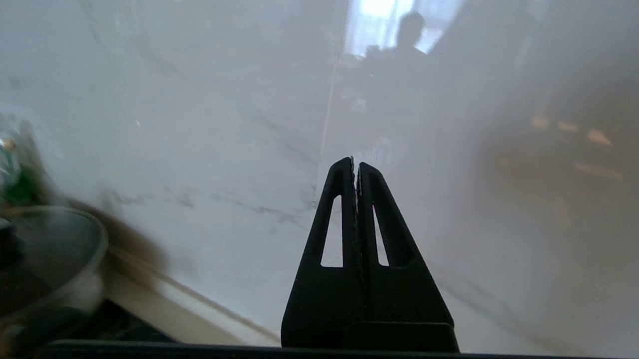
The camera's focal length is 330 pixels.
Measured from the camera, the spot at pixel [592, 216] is 238 mm away.
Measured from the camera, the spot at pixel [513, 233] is 266 mm away.
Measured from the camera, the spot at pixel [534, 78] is 220 mm away.
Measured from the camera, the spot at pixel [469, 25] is 224 mm away.
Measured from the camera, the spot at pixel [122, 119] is 418 mm away.
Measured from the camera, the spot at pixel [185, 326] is 520 mm away.
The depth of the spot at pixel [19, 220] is 535 mm.
